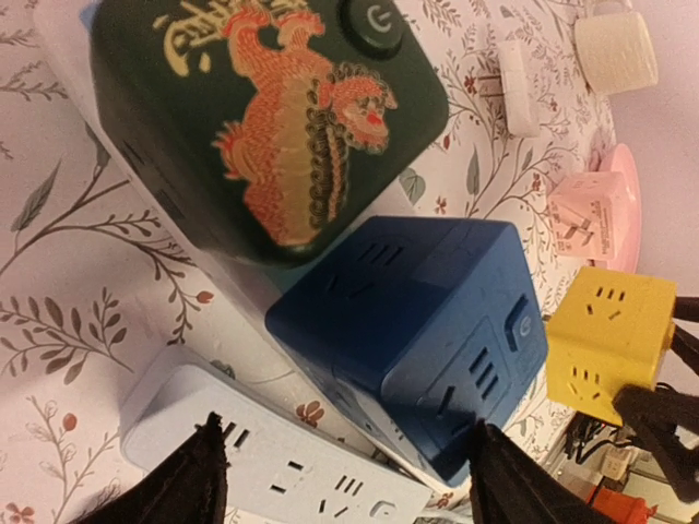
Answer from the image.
(1) Going to the blue cube seen at x=414, y=317 after the dark green cube seen at x=262, y=121, would the gripper head left or right?
Solution: Right.
(2) If someone wrongly assumed the blue cube seen at x=414, y=317 and the dark green cube seen at x=262, y=121 were equally far from the camera, would they overestimate or underestimate how big the dark green cube seen at x=262, y=121 is compared with the blue cube seen at x=414, y=317?
Solution: Overestimate.
(3) After a horizontal flip of the picture, would the dark green cube seen at x=262, y=121 sit further to the right or left than the blue cube seen at x=414, y=317?
Solution: Right.
